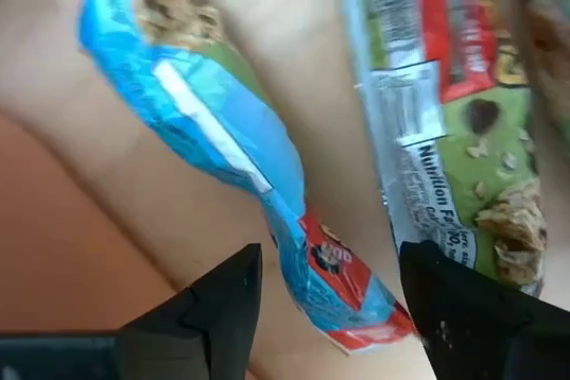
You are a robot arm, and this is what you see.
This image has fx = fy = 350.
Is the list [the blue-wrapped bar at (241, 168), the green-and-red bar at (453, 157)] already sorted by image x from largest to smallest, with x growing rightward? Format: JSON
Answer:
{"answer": "no"}
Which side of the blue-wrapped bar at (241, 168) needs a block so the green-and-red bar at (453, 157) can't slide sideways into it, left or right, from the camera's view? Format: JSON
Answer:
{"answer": "right"}
